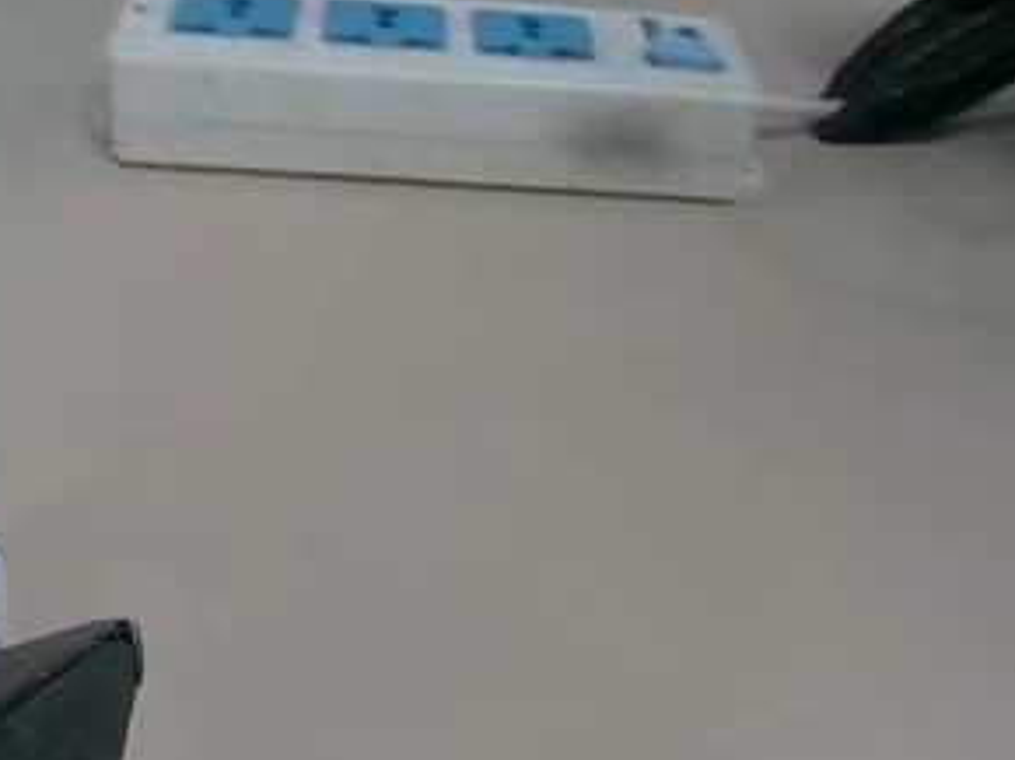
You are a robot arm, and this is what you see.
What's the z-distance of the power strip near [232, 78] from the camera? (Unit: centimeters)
It's about 35.2 cm away.
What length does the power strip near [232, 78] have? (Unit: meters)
0.170 m or so.
